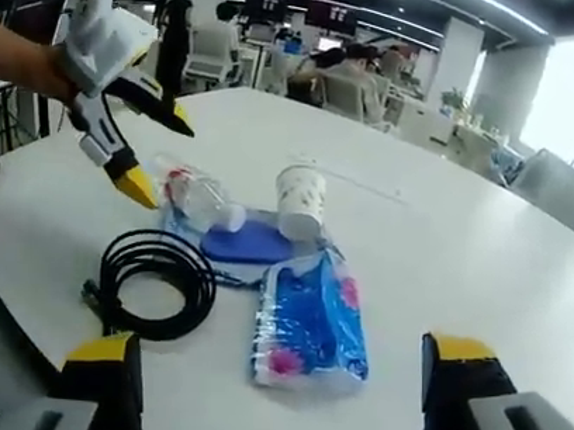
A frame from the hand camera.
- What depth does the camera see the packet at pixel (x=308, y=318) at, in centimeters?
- That's 26.3 centimeters.
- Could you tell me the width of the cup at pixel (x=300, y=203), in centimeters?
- About 5.6 centimeters, judging by the image.
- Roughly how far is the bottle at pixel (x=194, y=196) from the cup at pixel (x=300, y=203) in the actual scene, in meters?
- About 0.129 meters, straight-line.
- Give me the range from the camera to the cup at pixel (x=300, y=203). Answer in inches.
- About 14.0 inches.
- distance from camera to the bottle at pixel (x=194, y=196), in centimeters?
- Around 35.3 centimeters.
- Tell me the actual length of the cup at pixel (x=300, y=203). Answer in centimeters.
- around 10.4 centimeters
